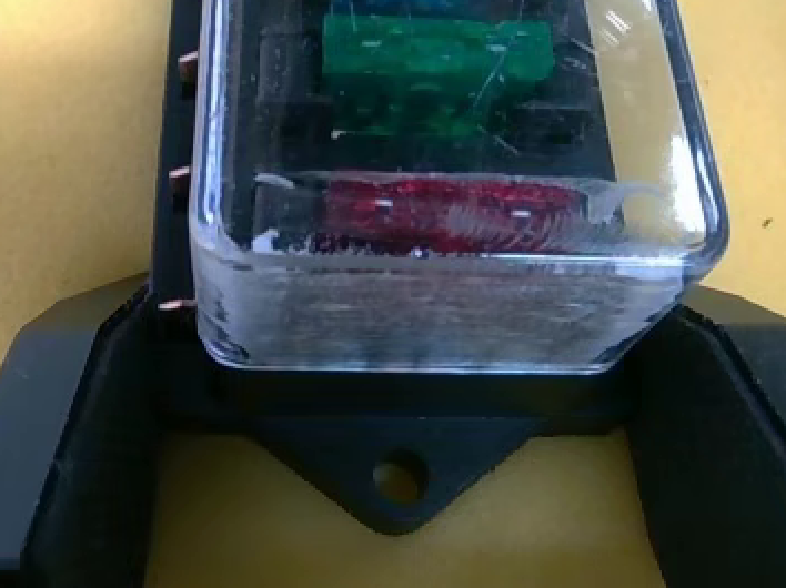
(1) Estimate how far from the lens the green fuse at [400, 76] is. Give it in mm.
Solution: 78 millimetres
(2) Give me a length estimate for the green fuse at [400, 76]. Give it in mm.
Solution: 19 millimetres
